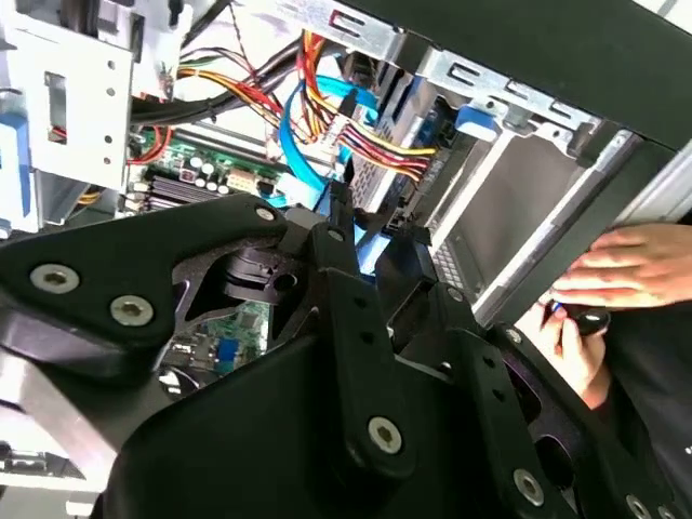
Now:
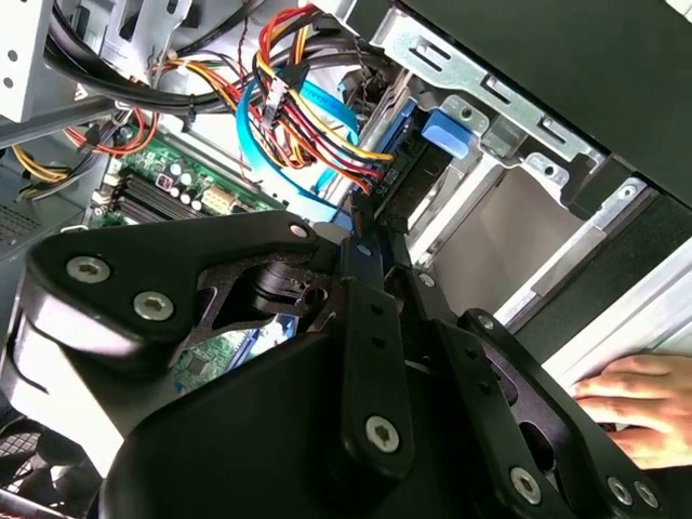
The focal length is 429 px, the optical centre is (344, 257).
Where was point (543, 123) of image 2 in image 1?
[553, 106]
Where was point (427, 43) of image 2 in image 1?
[461, 67]
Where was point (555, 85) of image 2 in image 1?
[562, 82]
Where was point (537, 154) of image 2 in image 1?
[547, 124]
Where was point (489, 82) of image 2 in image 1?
[510, 86]
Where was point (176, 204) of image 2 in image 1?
[203, 193]
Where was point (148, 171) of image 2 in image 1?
[168, 168]
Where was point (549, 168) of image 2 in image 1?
[556, 131]
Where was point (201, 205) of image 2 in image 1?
[228, 189]
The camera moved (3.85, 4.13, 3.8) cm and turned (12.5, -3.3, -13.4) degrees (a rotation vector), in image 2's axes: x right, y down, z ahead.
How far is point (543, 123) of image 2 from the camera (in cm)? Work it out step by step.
In image 1: (553, 106)
Lens distortion: small
With the camera's turn undone = (553, 106) rotated by (-12.5, 3.3, 13.4) degrees = (594, 255)
Parallax in y = 255 - 123 = 132 px
Pixels from centre = 255 - 257 = -2 px
Depth = (focal length * move down - pixels from centre * move ahead) / parallax = (429 * 4.13 - (-2) * 3.8) / 132 = (1771.77 - (-7.6)) / 132 = 1779.37 / 132 = 13.5 cm
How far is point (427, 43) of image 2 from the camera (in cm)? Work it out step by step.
In image 1: (461, 67)
Lens distortion: small
With the camera's turn undone = (461, 67) rotated by (-12.5, 3.3, 13.4) degrees = (509, 200)
Parallax in y = 200 - 43 = 157 px
Pixels from centre = 200 - 257 = -57 px
Depth = (focal length * move down - pixels from centre * move ahead) / parallax = (429 * 4.13 - (-57) * 3.8) / 157 = (1771.77 - (-216.6)) / 157 = 1988.37 / 157 = 12.7 cm
